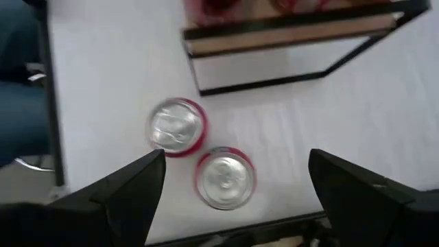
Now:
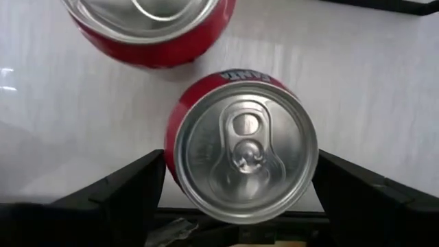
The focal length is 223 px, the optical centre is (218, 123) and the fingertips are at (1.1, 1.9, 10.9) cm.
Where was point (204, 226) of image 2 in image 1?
[230, 236]
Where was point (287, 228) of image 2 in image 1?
[281, 227]
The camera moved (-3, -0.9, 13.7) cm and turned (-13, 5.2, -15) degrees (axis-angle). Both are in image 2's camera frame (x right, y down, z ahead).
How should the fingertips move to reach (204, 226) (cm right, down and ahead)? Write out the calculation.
Match in image 1: (230, 236)
Lens distortion: small
Without the rotation = (230, 236) rotated by (13, -5.2, 15) degrees = (189, 176)
Parallax in y = 176 - 226 = -50 px
Pixels from centre = 176 - 123 = 53 px
Depth = (focal length × move down - pixels from centre × move ahead) / parallax = (223 × (-0.9) - 53 × 13.7) / (-50) = (-200.7 - 726.1) / (-50) = -926.8 / (-50) = 18.5 cm
Right of the camera = (x - centre x) × depth / focal length = (204 - 218) × 18.5 / 223 = -1.2 cm
Down from the camera = (y - centre y) × depth / focal length = (226 - 123) × 18.5 / 223 = 8.5 cm
From the fingertips = (right, down, depth) - fingertips = (-1.2, 8.5, 18.5) - (1.1, 1.9, 10.9) = (-2.3, 6.6, 7.6) cm
Would the fingertips close on that exact spot? no
